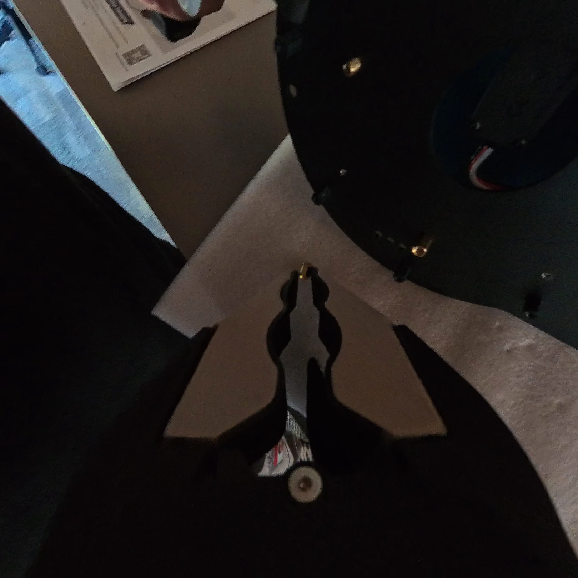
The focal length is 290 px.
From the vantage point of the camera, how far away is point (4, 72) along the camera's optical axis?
7.061 feet

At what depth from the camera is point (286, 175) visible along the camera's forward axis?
18.5 centimetres

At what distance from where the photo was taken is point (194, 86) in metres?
0.235

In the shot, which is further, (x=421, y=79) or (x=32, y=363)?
(x=32, y=363)

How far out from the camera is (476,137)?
9.1 centimetres

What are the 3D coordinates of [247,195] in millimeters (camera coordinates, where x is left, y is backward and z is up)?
(25, -184, 57)

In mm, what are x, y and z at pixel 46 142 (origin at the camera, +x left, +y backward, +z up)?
(1403, -1823, 845)

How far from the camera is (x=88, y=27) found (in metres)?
0.282

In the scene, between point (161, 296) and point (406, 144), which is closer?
point (406, 144)

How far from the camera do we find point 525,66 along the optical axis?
7.2cm

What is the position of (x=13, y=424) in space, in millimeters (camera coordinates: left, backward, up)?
(122, -135, -61)

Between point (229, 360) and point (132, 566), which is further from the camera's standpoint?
point (229, 360)

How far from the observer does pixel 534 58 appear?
69mm

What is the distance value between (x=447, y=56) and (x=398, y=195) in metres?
0.046

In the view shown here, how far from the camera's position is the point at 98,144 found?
173.7 centimetres

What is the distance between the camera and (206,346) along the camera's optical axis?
8.9 cm

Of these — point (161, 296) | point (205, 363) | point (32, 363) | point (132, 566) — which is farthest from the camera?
point (161, 296)

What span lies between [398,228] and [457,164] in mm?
36

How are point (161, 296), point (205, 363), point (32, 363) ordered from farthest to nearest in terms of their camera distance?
point (161, 296) > point (32, 363) > point (205, 363)

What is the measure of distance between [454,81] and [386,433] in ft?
0.315

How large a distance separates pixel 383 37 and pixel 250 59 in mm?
197

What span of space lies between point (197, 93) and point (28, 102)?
2.563m

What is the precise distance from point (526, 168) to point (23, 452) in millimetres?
231
